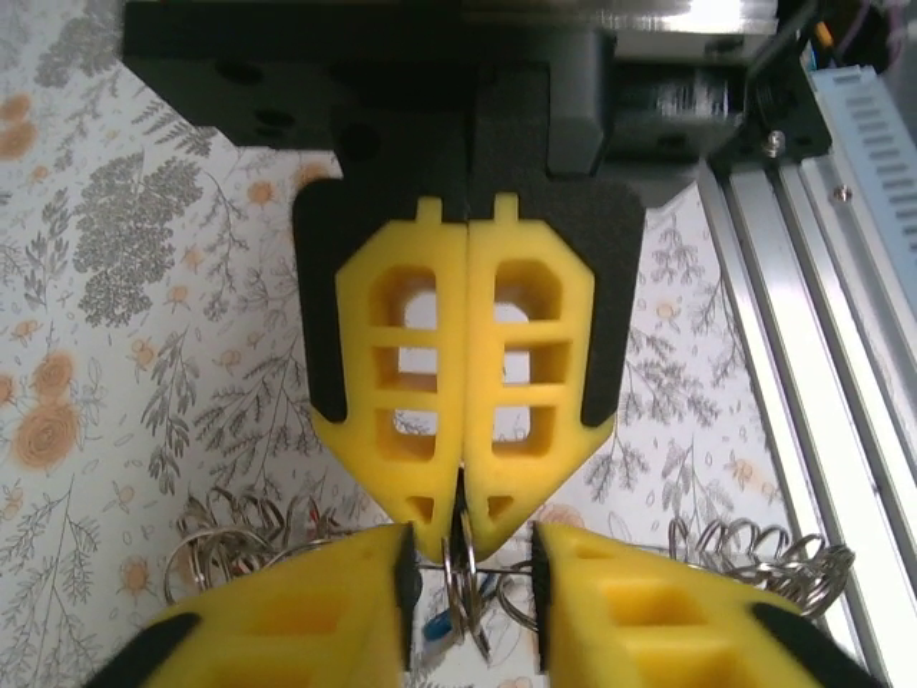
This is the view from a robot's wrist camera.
Find a rail. Give the pixel, then the depth in centimetres. <846, 287>, 31.2 cm
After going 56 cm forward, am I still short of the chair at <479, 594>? I can't tell, because I don't see any chair.
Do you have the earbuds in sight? No
